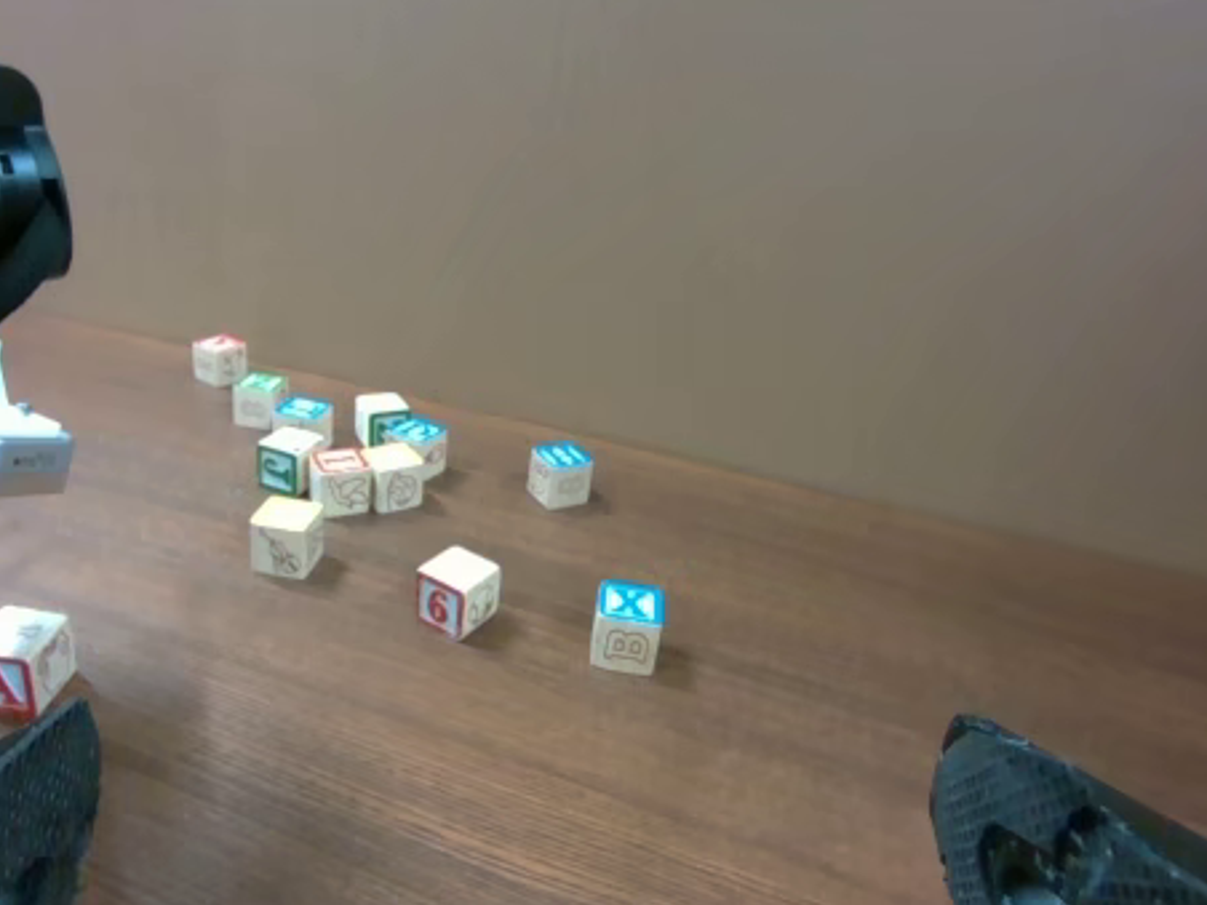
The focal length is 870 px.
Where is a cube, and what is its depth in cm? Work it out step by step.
Location: (457, 575)
Endpoints: (460, 548), (460, 639)
Size in pixels = 639 - 548 = 91 px
Physical size: about 4.4 cm
Distance from the camera = focal length * physical size / size in pixels = 870 * 4.4 / 91 = 42.1 cm
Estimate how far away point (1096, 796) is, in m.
0.072
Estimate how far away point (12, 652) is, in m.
0.334
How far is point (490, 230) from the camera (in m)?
0.625
